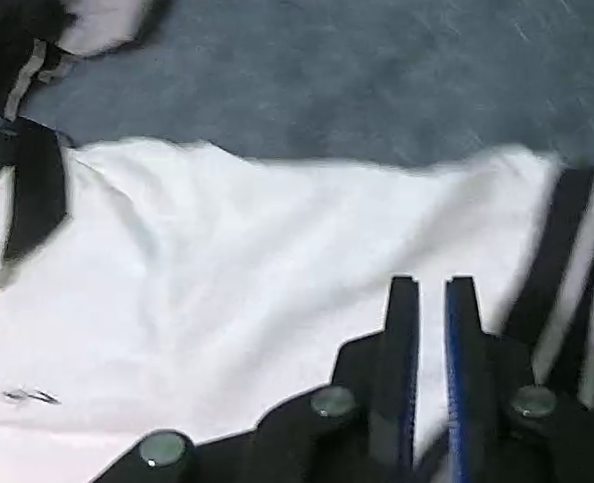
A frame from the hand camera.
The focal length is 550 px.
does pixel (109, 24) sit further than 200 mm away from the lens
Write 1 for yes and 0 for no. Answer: 1
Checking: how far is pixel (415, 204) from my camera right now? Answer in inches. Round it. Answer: It's about 7 in away.
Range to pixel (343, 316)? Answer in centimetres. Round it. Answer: Close to 18 cm.
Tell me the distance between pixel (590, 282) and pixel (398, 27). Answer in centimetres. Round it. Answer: ~15 cm
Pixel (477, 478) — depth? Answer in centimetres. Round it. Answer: The camera is 7 cm from pixel (477, 478).
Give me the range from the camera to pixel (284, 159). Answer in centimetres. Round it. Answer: Depth: 24 cm.
